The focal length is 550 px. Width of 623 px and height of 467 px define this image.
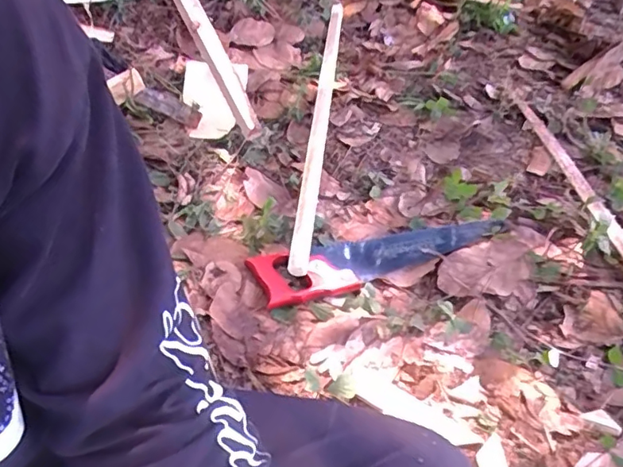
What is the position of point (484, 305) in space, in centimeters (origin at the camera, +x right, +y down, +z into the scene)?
(23.2, 9.7, 73.8)

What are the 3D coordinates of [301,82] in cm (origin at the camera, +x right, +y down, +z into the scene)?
(-2.0, -29.9, 108.6)

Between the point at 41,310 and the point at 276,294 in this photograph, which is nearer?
the point at 41,310

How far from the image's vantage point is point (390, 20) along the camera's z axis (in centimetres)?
129.7

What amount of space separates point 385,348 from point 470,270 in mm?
194

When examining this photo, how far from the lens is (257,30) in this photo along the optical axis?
1.207 metres

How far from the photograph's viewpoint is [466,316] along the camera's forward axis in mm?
740

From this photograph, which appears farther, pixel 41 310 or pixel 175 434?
pixel 175 434

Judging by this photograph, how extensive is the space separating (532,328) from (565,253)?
0.146 m

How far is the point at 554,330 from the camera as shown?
749 mm

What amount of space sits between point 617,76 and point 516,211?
0.566m

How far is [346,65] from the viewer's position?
1166mm

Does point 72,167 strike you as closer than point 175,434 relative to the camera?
Yes

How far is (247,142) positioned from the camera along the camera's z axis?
0.979m

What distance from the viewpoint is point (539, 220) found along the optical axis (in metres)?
0.865

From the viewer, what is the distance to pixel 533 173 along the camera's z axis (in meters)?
1.000

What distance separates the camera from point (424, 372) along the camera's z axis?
681 mm

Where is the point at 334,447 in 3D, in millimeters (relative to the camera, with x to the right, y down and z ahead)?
(16, 153, 392)

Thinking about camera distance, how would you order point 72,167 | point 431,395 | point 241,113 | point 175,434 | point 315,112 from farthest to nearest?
point 315,112, point 241,113, point 431,395, point 175,434, point 72,167

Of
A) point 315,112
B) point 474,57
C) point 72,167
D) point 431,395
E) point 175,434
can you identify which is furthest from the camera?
point 474,57

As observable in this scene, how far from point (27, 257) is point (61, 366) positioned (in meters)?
0.071

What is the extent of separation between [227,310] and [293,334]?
0.308ft

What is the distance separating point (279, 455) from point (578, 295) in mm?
568
